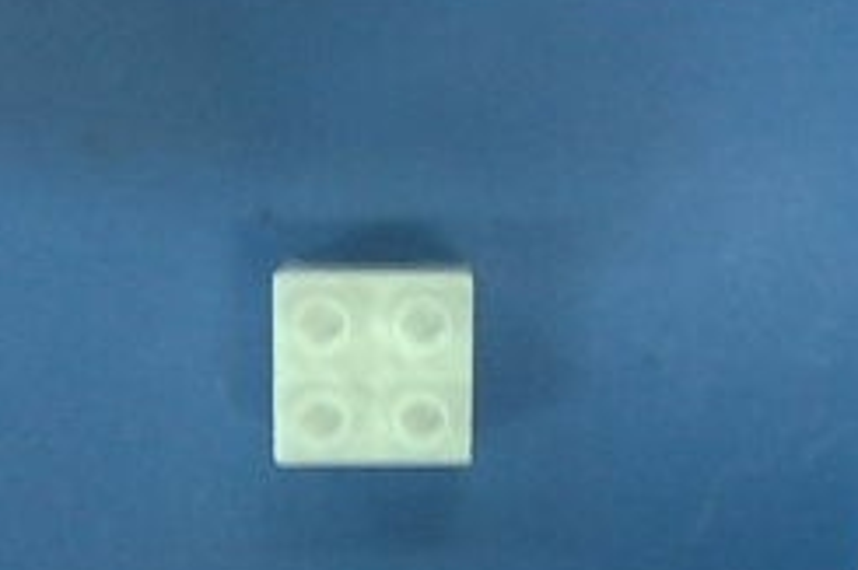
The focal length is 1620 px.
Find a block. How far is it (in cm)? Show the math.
Pixel: (369, 340)
Edges: (372, 267), (372, 466)
Apparent size = 466 − 267 = 199 px
Actual size ≈ 3.3 cm
Distance from the camera = focal length × actual size ÷ apparent size = 1620 × 3.3 ÷ 199 = 26.9 cm
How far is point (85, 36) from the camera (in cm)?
26.9
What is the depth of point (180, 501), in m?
0.284
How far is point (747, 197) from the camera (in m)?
0.283
